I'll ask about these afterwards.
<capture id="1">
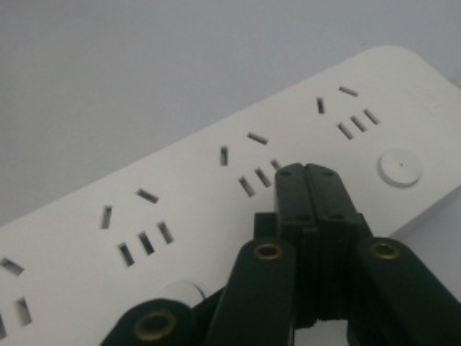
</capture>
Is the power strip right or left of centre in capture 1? left
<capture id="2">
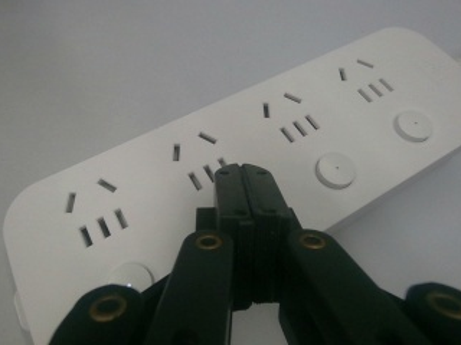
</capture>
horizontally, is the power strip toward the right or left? right
